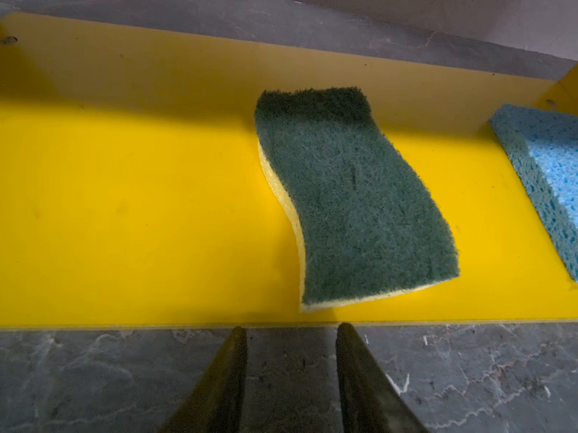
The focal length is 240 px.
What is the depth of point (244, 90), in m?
0.168
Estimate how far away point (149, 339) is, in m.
0.101
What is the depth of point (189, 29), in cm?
21.5
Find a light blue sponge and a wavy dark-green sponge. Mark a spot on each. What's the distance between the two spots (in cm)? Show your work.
Light blue sponge: at (577, 195), depth: about 13.8 cm
Wavy dark-green sponge: at (351, 195), depth: about 10.7 cm
Difference in the image plane: about 13.7 cm
Depth difference = 13.8 - 10.7 = 3.1 cm
Total distance = sqrt(difference in the image plane^2 + depth difference^2) = sqrt(13.7^2 + 3.1^2) = 14.0 cm
